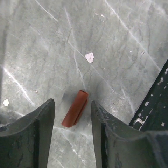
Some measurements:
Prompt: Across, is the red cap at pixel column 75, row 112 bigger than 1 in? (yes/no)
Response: No.

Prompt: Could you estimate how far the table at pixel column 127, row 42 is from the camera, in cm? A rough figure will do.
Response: Approximately 15 cm.

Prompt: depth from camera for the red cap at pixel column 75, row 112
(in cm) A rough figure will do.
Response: Approximately 16 cm.

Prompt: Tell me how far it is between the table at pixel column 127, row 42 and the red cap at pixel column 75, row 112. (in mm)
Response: Approximately 91 mm.

